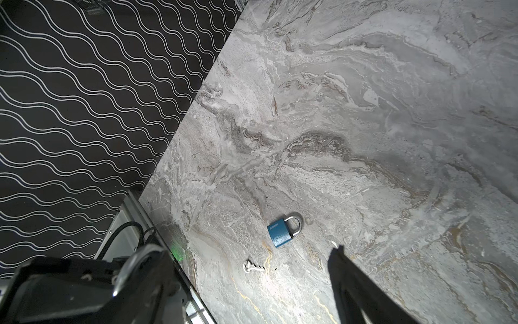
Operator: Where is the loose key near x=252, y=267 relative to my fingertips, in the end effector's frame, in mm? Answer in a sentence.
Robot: In the end effector's own frame, reaching the loose key near x=252, y=267 takes a move of 7 mm right, 237 mm down and 154 mm forward.
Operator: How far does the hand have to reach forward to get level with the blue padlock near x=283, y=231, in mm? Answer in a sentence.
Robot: The axial distance from the jaws to the blue padlock near x=283, y=231 is 167 mm.
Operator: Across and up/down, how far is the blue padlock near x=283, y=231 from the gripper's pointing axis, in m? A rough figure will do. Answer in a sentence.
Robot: The in-plane displacement from the gripper axis to the blue padlock near x=283, y=231 amounts to 0.06 m right and 0.16 m down.
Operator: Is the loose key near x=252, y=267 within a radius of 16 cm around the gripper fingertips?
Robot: No
